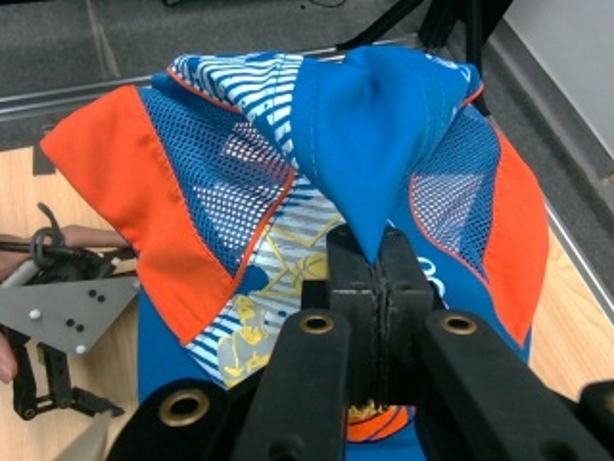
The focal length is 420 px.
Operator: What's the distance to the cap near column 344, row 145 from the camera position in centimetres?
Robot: 10.6 centimeters.
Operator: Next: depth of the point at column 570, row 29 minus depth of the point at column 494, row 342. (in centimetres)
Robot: 124.2 centimeters.
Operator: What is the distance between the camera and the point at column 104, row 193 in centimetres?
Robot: 15.2 centimeters.
